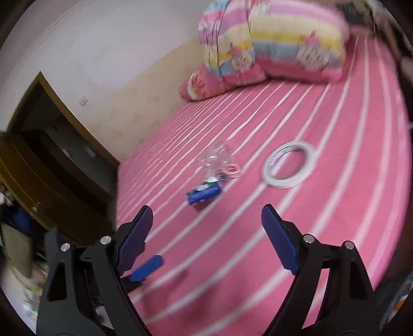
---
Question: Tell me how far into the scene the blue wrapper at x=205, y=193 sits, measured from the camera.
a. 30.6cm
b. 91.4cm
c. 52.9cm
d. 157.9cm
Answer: a

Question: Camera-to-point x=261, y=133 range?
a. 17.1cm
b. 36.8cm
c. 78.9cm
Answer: b

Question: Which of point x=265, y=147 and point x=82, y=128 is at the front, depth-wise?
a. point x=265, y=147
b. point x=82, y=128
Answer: a

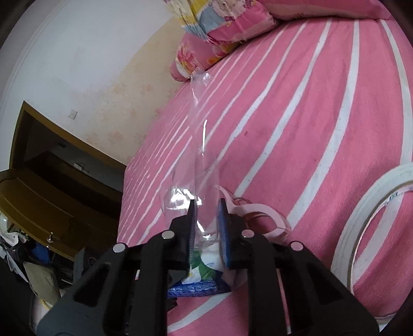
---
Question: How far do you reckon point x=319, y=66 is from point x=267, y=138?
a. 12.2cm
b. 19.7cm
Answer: a

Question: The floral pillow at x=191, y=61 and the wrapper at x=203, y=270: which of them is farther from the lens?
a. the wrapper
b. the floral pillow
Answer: b

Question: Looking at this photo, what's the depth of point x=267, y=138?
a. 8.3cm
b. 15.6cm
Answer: b

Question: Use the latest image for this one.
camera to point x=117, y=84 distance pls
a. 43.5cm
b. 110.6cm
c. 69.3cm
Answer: b

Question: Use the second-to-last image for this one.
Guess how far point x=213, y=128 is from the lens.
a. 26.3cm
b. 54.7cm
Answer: b

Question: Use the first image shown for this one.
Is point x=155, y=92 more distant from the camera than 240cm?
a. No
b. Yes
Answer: a

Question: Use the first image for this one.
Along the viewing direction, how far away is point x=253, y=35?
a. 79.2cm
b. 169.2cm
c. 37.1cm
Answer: c

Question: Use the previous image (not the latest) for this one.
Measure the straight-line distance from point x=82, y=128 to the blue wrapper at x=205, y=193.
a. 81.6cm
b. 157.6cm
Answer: b

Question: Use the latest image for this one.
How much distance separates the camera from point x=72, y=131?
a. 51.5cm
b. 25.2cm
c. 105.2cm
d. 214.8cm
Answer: c

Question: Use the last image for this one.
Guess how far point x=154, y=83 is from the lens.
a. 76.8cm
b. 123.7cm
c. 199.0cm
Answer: b

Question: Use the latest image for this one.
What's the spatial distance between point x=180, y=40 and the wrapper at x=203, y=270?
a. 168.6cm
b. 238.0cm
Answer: a

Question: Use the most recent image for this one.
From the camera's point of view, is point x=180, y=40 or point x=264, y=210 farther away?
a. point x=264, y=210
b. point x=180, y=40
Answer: b

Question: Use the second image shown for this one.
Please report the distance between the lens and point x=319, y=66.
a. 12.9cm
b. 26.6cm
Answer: a

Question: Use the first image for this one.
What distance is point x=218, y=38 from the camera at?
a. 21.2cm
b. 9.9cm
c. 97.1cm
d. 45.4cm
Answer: d

